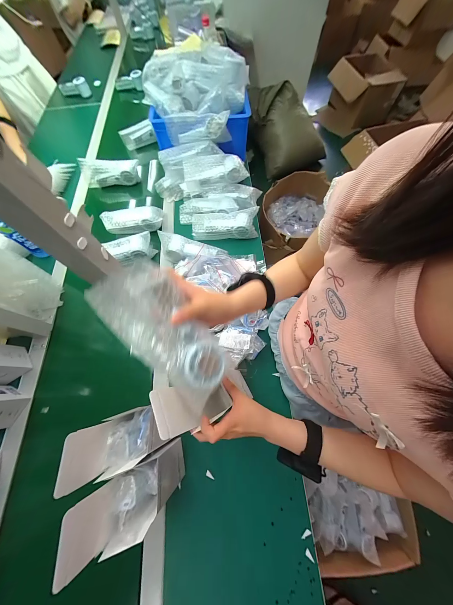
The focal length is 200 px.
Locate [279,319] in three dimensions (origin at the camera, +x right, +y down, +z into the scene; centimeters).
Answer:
(13.2, 4.2, 49.3)

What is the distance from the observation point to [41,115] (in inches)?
41.78

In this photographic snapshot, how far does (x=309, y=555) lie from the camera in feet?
1.264

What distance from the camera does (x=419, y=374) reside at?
0.519ft

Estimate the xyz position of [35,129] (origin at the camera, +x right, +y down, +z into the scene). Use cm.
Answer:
(-103.3, -93.4, 107.5)

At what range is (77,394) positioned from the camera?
68.7 cm

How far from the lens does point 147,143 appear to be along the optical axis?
2.909 feet

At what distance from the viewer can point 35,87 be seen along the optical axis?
3.490 feet

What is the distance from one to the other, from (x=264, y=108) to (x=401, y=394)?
195.2 cm

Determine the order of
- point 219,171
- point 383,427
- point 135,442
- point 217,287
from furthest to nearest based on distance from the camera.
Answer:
1. point 219,171
2. point 217,287
3. point 135,442
4. point 383,427

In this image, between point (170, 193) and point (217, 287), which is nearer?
point (217, 287)

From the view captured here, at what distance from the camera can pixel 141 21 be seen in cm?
130.9

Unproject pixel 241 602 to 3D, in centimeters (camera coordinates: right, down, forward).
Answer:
(2.8, 55.7, 37.0)

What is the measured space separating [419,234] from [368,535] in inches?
42.11

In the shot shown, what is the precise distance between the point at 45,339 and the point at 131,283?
20.52 inches

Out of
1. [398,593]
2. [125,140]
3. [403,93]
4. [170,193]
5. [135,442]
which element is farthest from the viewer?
[403,93]

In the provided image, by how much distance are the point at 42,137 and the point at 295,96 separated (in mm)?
1639

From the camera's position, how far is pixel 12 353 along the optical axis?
0.500m

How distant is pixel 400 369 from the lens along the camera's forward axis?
17.3 centimetres

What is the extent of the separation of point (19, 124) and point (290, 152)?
5.644 ft

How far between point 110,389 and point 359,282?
2.970 feet

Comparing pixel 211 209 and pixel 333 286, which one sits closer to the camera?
pixel 333 286

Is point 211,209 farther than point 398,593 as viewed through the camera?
No
